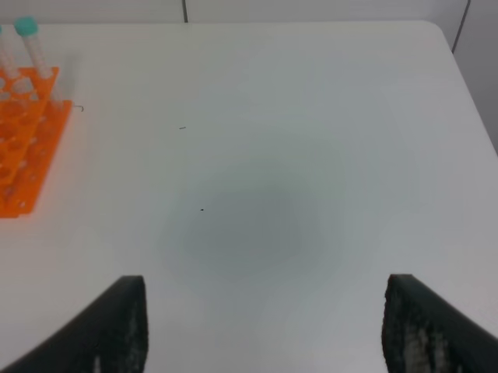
<question>How far is the fingertip position from the test tube seen at column 26, row 26 in inches?</question>
<answer>About 17.3 inches.</answer>
